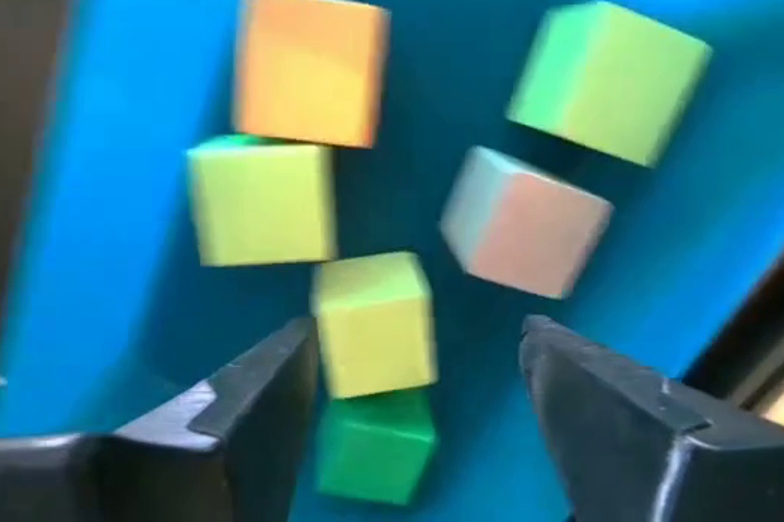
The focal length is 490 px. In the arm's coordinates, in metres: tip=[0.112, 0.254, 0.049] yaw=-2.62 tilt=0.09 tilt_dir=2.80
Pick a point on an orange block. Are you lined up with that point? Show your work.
Orange block: at (310, 56)
Going straight down, the gripper lands at: (419, 318)
Error right in the picture ~ -0.024 m
Error up in the picture ~ 0.057 m
Picture right, in the arm's axes = (cos(yaw), sin(yaw)) = (cos(-2.62), sin(-2.62)) = (-0.867, -0.498)
Picture up, in the arm's axes = (-sin(yaw), cos(yaw)) = (0.498, -0.867)
Move = error right * picture right + error up * picture up = -0.024 * (-0.867, -0.498) + 0.057 * (0.498, -0.867) = (0.049, -0.037) m
Target = tip + move = (0.112, 0.254) + (0.049, -0.037) = (0.161, 0.217) m
Distance to move = sqrt(0.049**2 + (-0.037)**2) = 0.061 m
Lined up (within 0.02 m)? 0.061 >= 0.02, so no
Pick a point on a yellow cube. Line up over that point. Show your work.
Yellow cube: at (370, 294)
Going straight down, the gripper lands at: (419, 318)
Error right in the picture ~ -0.011 m
Error up in the picture ~ 0.004 m
Picture right, in the arm's axes = (cos(yaw), sin(yaw)) = (cos(-2.62), sin(-2.62)) = (-0.867, -0.498)
Picture up, in the arm's axes = (-sin(yaw), cos(yaw)) = (0.498, -0.867)
Move = error right * picture right + error up * picture up = -0.011 * (-0.867, -0.498) + 0.004 * (0.498, -0.867) = (0.012, 0.002) m
Target = tip + move = (0.112, 0.254) + (0.012, 0.002) = (0.124, 0.256) m
Distance to move = sqrt(0.012**2 + 0.002**2) = 0.012 m
Lined up before moving (within 0.02 m)? 0.012 < 0.02, so yes
